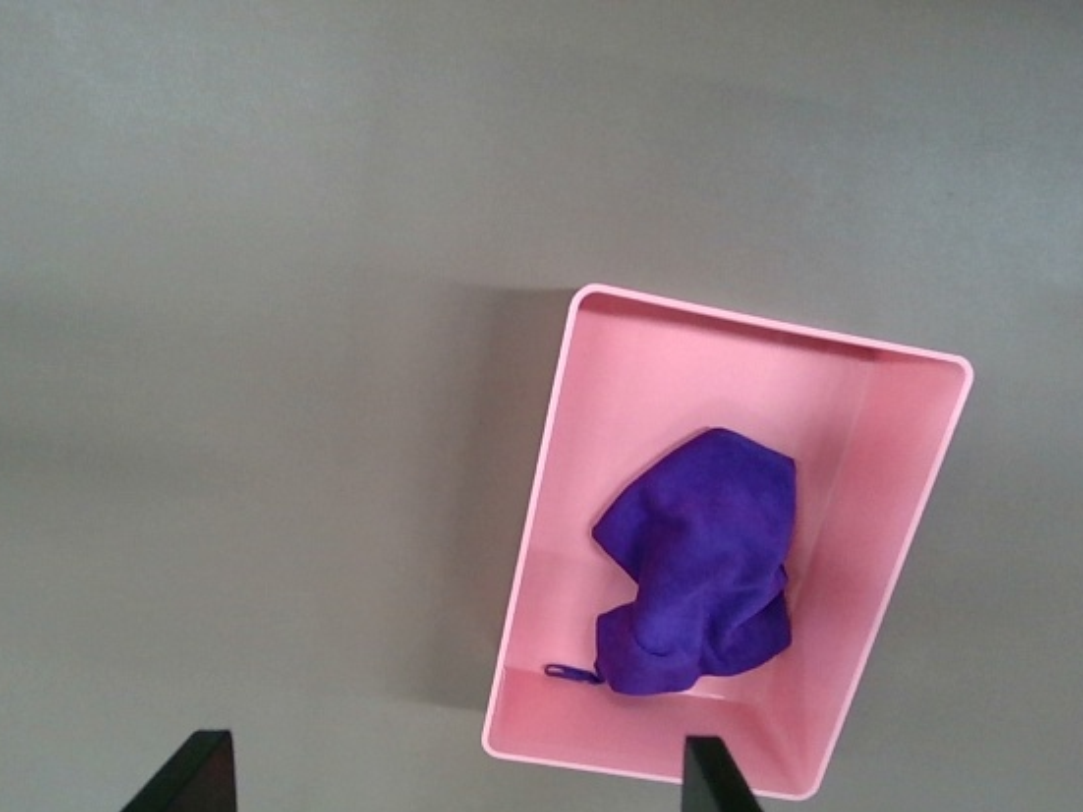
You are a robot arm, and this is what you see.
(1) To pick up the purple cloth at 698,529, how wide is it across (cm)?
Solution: My estimate is 12.0 centimeters.
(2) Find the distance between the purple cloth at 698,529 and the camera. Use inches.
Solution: Depth: 21.1 inches.
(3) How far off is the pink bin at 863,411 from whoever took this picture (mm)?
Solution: Around 543 millimeters.
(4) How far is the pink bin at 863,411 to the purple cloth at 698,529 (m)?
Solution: Straight line: 0.147 meters.
